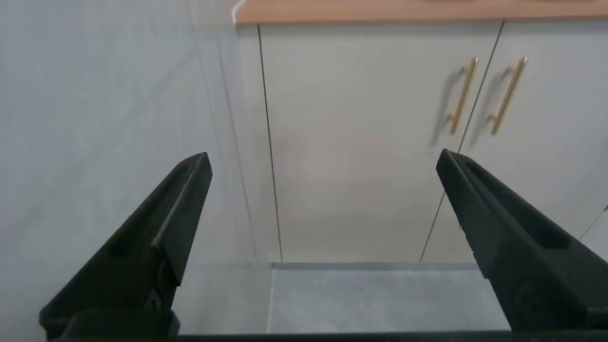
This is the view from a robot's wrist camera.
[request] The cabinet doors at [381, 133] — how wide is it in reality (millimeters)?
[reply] 379 mm.
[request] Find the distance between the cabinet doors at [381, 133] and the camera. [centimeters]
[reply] 61.3 cm.
